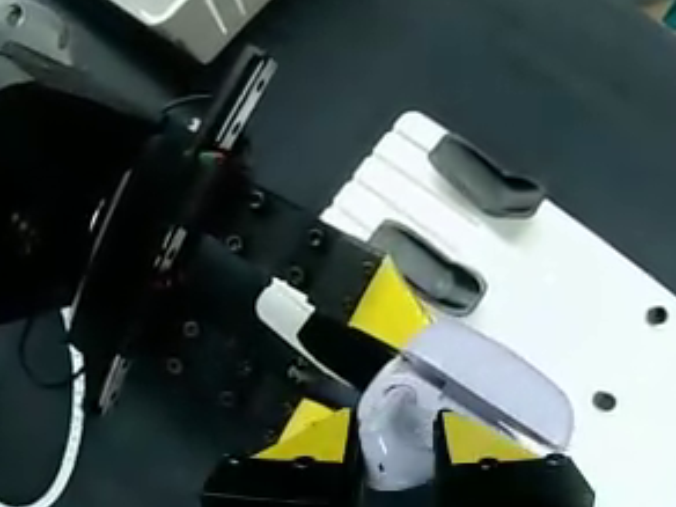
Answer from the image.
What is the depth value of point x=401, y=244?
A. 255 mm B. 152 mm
A
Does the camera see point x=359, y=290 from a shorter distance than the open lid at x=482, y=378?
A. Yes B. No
B
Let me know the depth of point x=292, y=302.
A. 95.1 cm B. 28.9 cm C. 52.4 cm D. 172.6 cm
B
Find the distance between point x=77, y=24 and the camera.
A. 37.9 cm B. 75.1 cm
A
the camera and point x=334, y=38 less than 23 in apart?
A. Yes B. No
A
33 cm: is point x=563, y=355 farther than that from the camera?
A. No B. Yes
A
